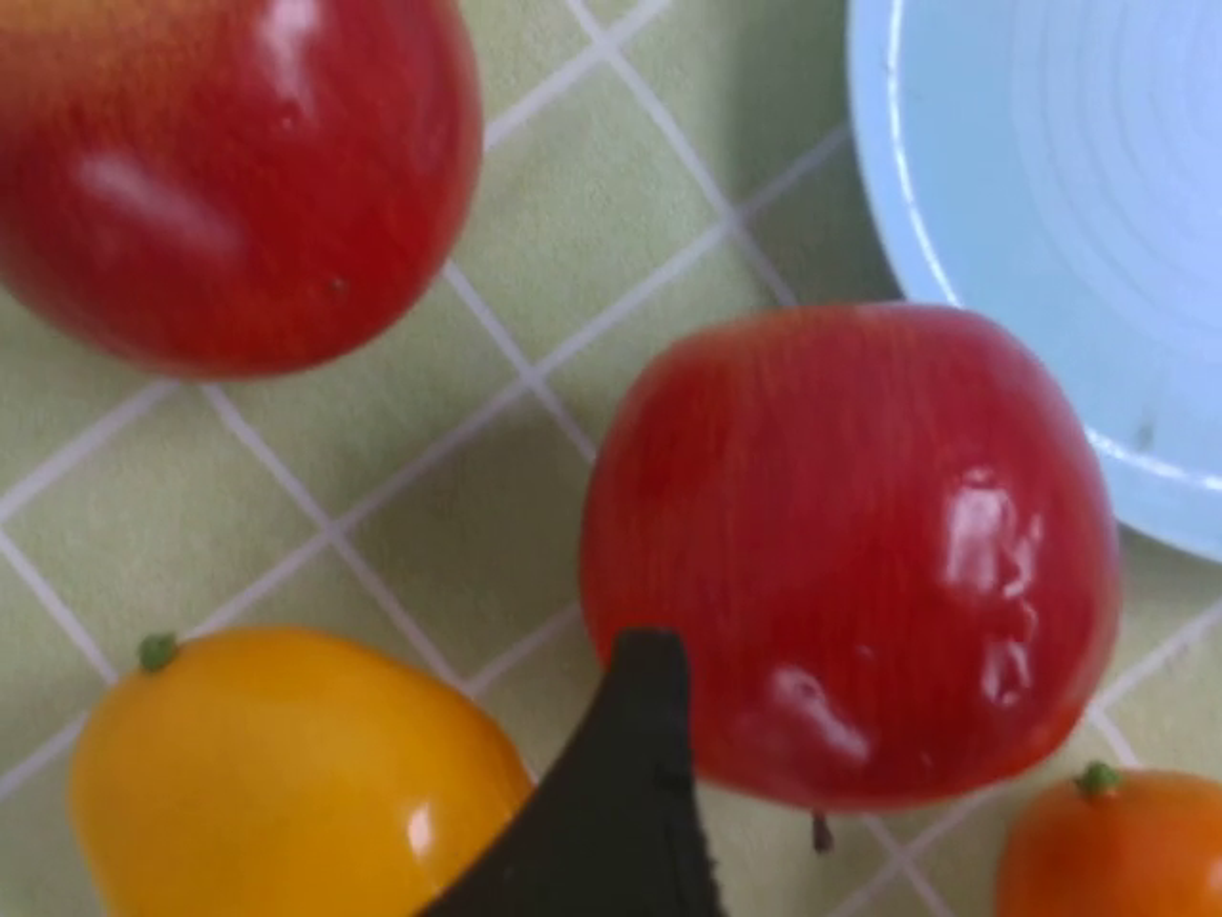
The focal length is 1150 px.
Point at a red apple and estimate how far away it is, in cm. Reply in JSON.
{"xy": [850, 495], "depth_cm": 14.5}
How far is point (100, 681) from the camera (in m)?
0.218
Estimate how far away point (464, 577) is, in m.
0.220
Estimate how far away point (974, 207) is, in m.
0.213
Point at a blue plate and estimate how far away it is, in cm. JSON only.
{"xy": [1041, 134], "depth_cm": 21.4}
